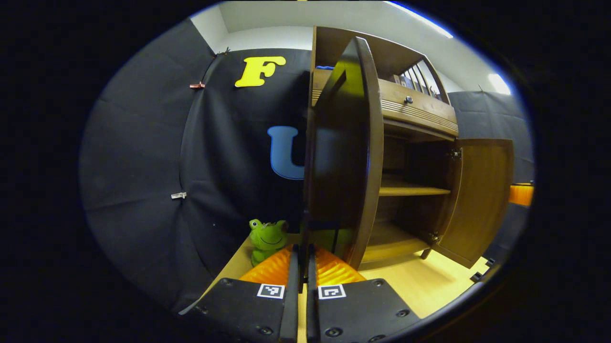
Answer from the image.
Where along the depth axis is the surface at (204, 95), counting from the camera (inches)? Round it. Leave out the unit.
26

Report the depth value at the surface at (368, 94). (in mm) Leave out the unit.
83

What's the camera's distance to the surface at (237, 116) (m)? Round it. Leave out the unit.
0.72

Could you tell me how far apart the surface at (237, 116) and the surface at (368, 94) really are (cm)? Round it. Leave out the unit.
81

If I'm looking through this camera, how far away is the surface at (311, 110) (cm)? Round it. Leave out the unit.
34

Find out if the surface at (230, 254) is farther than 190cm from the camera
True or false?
false

